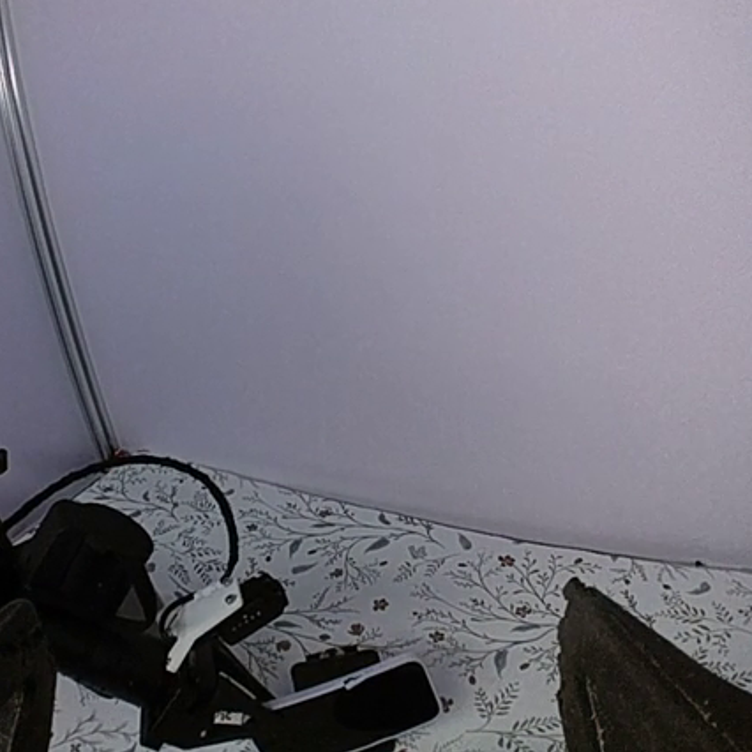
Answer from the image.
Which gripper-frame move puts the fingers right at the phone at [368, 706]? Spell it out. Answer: five centimetres right, thirty-four centimetres down, seventeen centimetres forward
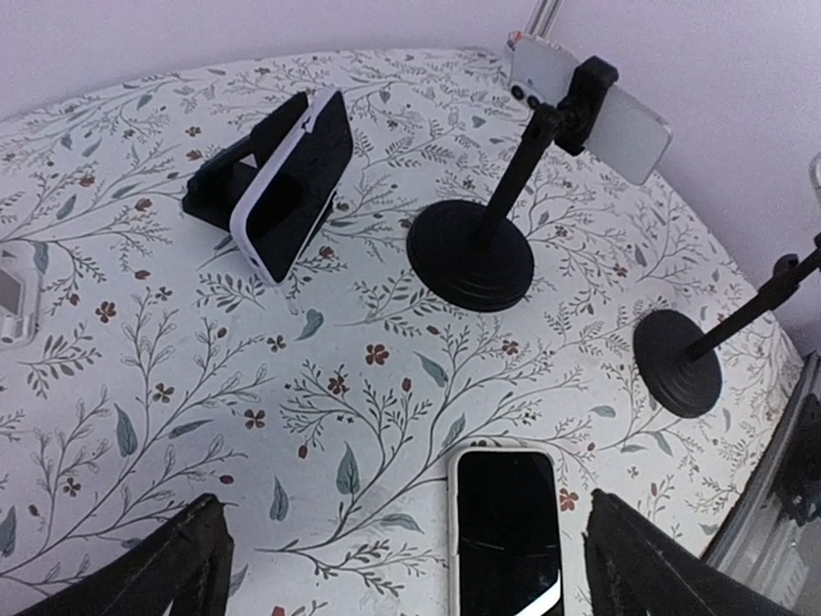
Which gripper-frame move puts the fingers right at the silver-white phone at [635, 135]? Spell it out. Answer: seventeen centimetres right, eight centimetres up, twenty-four centimetres forward
